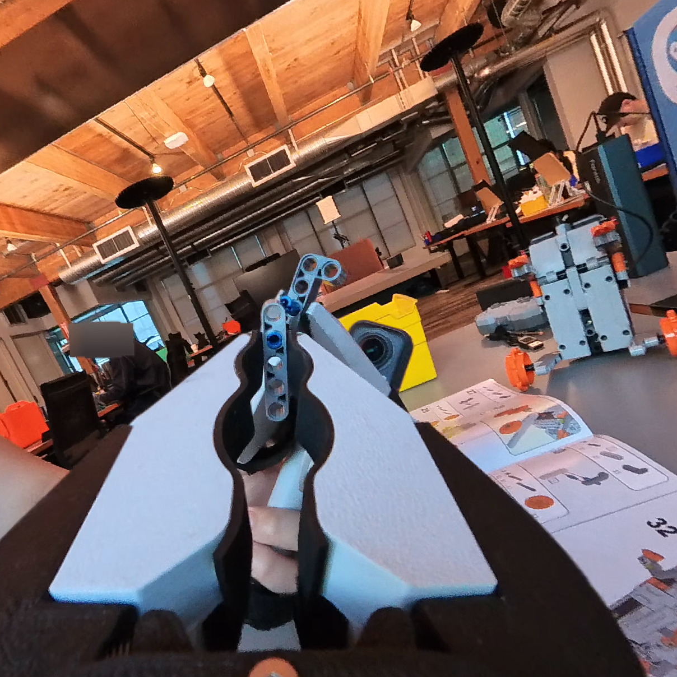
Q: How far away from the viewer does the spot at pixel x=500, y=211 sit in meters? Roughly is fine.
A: 4.5
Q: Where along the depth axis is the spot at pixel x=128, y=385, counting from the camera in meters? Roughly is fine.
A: 3.3
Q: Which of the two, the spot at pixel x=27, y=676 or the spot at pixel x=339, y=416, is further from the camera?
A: spot at pixel x=339, y=416
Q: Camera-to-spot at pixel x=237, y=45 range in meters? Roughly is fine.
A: 4.6
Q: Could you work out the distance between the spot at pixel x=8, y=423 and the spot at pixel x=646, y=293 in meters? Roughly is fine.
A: 3.3
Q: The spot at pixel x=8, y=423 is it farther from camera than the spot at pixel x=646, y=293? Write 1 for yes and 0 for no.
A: 1
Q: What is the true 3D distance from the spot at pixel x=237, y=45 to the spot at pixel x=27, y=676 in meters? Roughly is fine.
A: 5.4
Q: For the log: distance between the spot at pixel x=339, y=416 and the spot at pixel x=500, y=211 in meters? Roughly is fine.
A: 4.8
